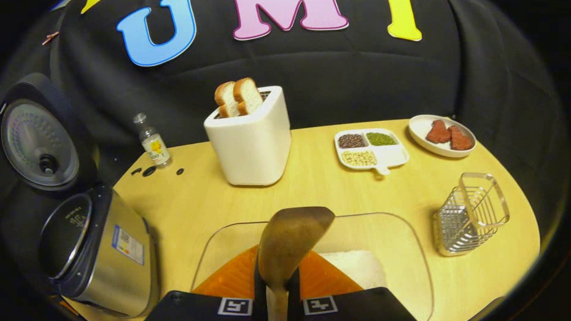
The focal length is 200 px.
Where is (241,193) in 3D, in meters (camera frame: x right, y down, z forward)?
(-0.088, 0.076, 0.386)

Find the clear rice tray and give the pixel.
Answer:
[408,253]

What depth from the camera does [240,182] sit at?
1.294ft

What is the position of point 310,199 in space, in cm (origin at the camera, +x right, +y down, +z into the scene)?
(4.6, 7.8, 34.3)

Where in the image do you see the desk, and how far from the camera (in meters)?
[323, 191], 0.353 meters

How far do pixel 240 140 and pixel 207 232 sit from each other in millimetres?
196

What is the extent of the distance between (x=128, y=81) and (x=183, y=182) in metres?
0.486

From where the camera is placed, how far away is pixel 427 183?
310mm

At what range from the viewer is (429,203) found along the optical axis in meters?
0.271

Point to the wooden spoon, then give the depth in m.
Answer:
(291,240), 0.078 m

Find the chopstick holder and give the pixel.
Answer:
(470, 212)

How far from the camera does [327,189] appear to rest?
0.358 meters

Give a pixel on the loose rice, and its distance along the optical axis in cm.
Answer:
(357,265), 20.6 cm

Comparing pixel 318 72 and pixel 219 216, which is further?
pixel 318 72

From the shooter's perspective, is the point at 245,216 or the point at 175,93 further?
the point at 175,93

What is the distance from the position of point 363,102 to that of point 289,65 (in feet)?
0.974

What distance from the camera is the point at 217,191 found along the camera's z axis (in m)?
0.402

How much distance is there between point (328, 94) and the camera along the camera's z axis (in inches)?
24.04

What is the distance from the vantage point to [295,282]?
0.274 ft

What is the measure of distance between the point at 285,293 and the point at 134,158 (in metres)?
0.875

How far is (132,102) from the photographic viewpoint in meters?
0.522

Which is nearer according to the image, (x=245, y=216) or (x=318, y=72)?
(x=245, y=216)
